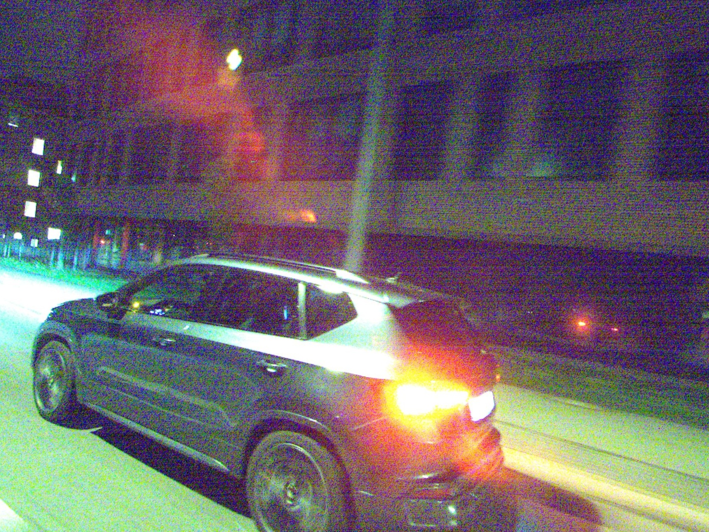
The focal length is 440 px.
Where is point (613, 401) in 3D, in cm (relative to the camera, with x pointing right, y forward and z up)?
(425, 734, -215)

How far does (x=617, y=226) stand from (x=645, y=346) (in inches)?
136

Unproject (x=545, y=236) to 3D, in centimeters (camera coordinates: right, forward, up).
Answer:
(482, 1135, 71)

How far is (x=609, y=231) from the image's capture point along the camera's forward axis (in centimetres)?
1068

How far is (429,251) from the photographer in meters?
15.5

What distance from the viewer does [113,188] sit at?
76.8 ft

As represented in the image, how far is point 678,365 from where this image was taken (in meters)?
11.4

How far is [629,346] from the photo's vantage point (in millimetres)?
11982

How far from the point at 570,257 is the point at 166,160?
18.1 meters

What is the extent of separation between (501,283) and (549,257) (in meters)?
1.50

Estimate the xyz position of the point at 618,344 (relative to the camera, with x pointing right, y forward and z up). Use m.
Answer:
(7.09, 12.11, -2.04)

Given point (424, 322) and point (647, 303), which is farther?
point (647, 303)

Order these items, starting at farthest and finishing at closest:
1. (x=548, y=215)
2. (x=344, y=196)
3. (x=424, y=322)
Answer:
(x=344, y=196) > (x=548, y=215) > (x=424, y=322)

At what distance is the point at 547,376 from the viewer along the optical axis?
27.7ft

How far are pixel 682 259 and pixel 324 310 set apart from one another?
38.0 feet

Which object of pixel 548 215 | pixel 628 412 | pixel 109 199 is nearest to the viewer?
pixel 628 412

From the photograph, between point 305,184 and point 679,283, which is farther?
point 305,184

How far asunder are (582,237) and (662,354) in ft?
12.3

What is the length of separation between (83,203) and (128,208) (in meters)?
6.07

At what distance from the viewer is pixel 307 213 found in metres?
15.3

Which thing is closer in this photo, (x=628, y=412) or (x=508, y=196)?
(x=628, y=412)

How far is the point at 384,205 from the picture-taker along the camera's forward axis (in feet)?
44.9

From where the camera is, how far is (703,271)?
11351 millimetres
